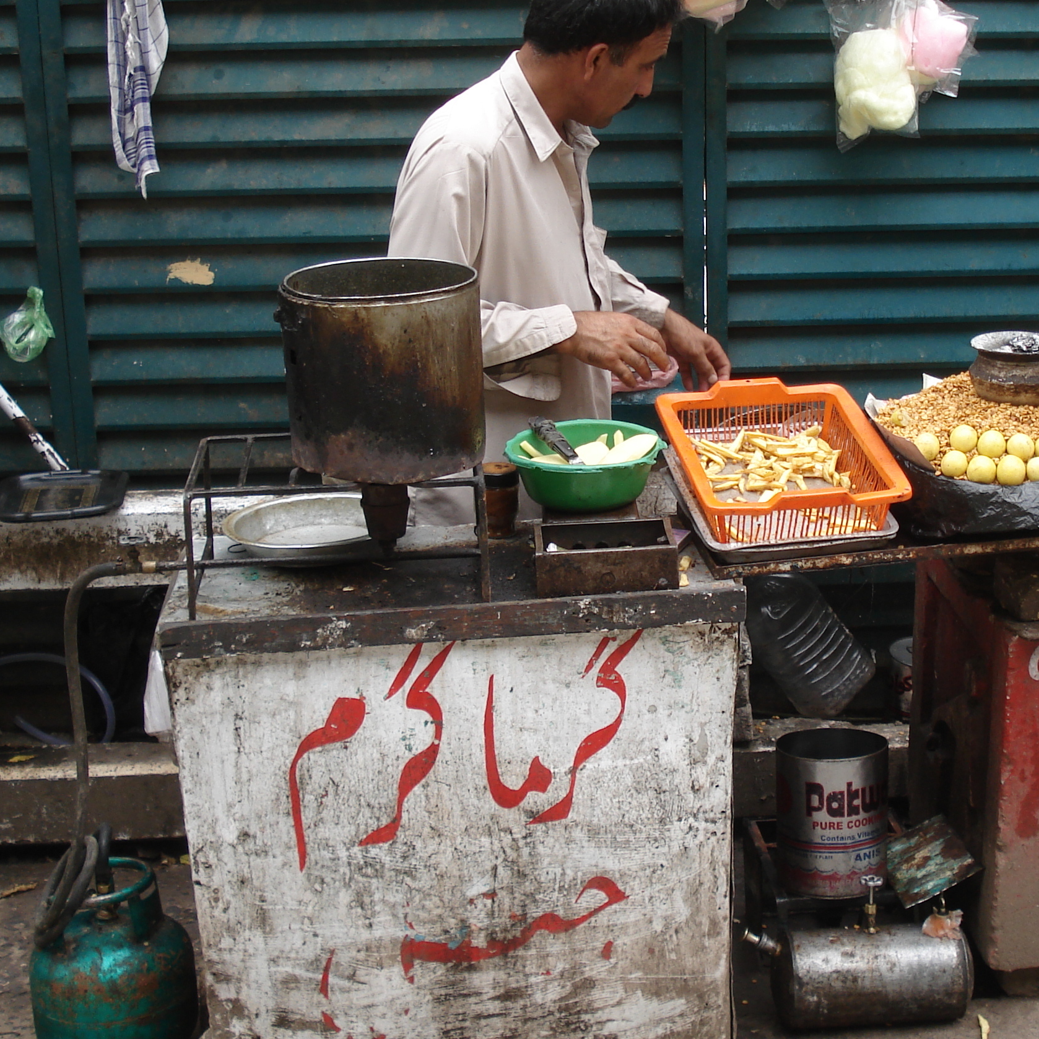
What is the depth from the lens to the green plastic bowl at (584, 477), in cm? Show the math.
Opposite edges: (503, 447), (666, 447)
Real span across the line of sight ≈ 36.1 cm
Span in the image = 666 - 503 = 163 px
Focal length ≈ 1430 px
Distance from the camera = focal length × real span / span in the image = 1430 × 36.1 / 163 = 316.7 cm
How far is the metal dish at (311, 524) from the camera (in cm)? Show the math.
Opposite edges: (223, 531), (367, 526)
Real span across the line of sight ≈ 33.6 cm
Span in the image = √((367 - 223)² + (531 - 526)²) = 144 px
Distance from the camera = focal length × real span / span in the image = 1430 × 33.6 / 144 = 333.7 cm
